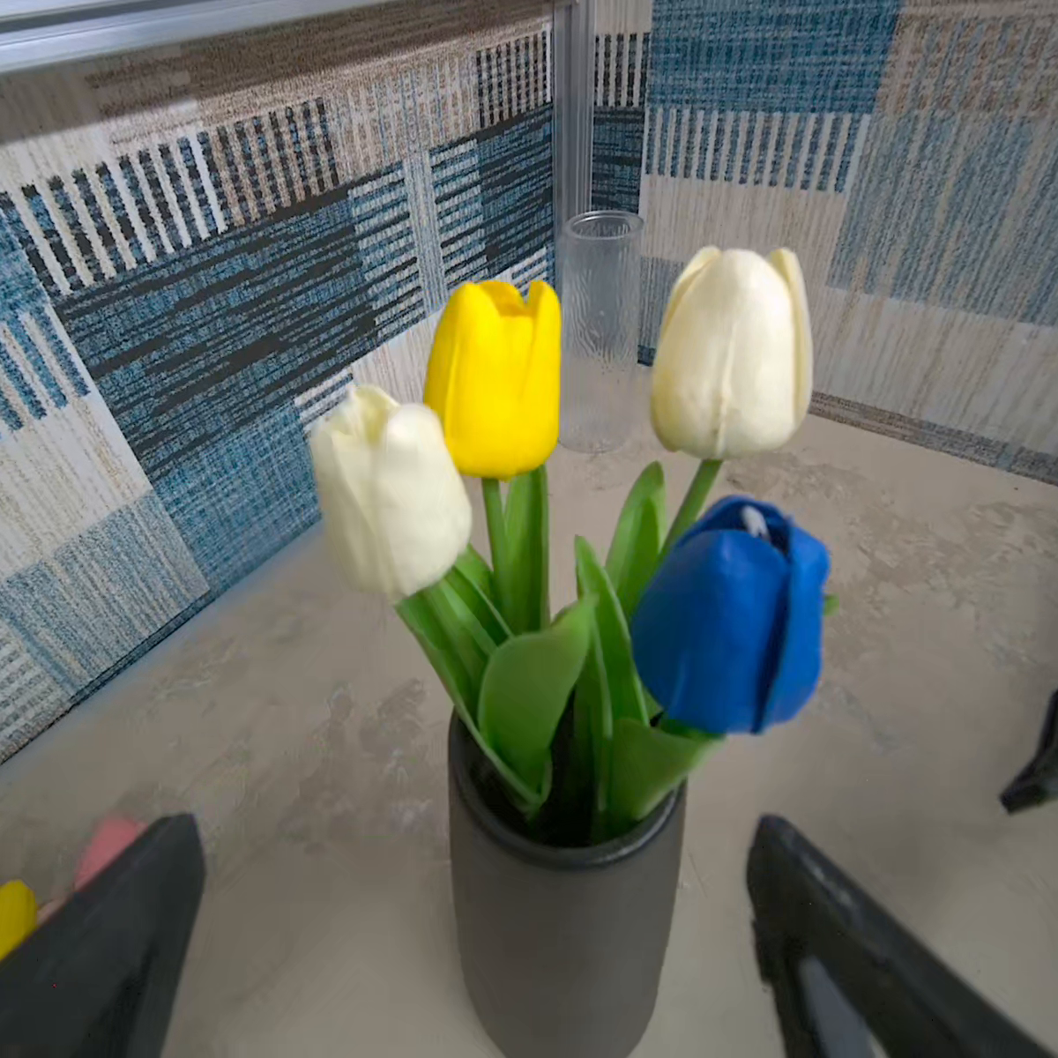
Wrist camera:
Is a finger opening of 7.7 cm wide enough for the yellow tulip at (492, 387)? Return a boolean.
True

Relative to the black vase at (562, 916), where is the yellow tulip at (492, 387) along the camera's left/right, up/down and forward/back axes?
Left by 2.1 cm, up by 13.2 cm, back by 3.0 cm

